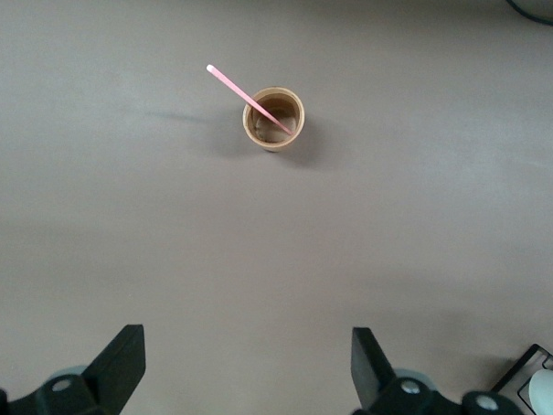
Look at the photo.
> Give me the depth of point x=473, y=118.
58.8 centimetres or so.
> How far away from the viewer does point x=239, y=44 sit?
Estimated at 58.1 centimetres.
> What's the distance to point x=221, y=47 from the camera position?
Roughly 58.2 centimetres from the viewpoint.
